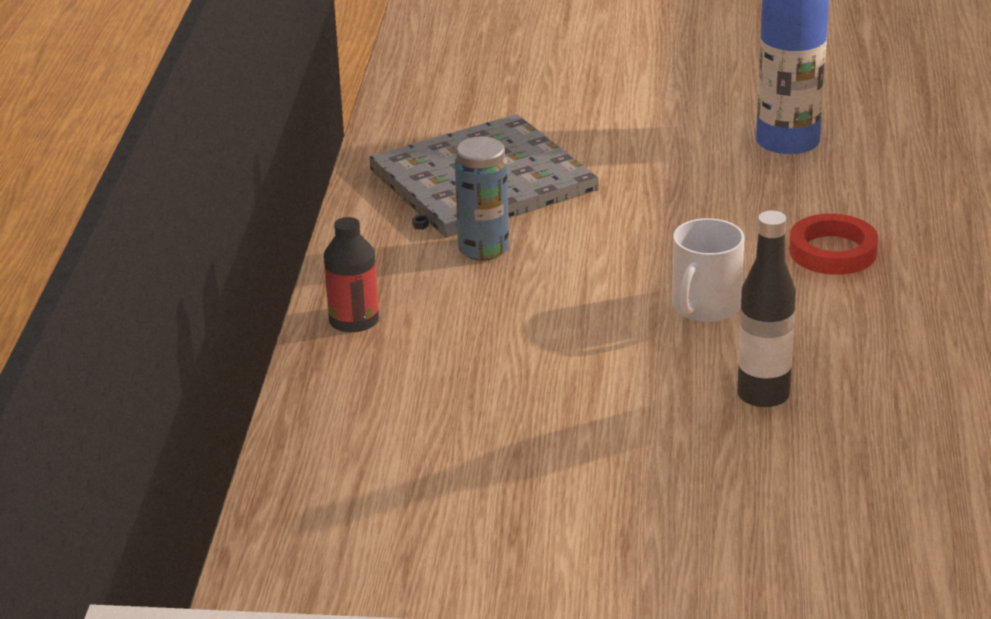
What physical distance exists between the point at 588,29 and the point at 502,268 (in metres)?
0.702

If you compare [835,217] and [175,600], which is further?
[835,217]

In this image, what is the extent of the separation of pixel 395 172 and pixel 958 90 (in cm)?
83.3

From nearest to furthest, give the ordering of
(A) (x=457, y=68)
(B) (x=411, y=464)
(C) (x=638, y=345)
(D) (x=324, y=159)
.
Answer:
(B) (x=411, y=464)
(C) (x=638, y=345)
(A) (x=457, y=68)
(D) (x=324, y=159)

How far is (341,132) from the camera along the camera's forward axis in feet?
11.889

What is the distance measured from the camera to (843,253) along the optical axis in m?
2.653

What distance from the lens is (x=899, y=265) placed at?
2.671 metres

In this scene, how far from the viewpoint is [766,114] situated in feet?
9.534

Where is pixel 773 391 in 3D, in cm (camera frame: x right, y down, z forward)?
(31.3, 9.2, 241.3)

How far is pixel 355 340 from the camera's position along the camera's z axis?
2561 mm

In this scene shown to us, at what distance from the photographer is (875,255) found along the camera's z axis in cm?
267.7

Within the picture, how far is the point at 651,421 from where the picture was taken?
7.897ft

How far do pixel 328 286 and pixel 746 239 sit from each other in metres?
0.552

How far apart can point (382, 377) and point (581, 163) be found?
1.725ft

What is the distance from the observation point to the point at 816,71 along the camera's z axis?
286.4 cm

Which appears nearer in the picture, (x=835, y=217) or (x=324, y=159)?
(x=835, y=217)

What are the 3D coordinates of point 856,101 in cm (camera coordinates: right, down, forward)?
(51.3, -29.5, 304.5)
